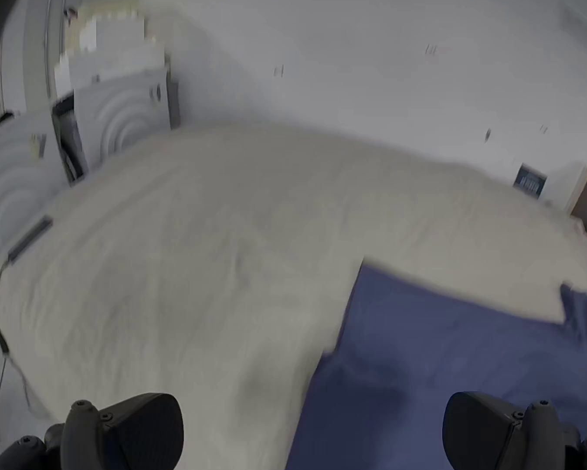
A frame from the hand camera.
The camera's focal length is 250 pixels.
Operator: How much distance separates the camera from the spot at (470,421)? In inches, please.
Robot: 2.0
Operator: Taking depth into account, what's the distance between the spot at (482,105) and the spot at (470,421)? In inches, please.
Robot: 46.9
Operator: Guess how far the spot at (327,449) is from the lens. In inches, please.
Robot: 6.5
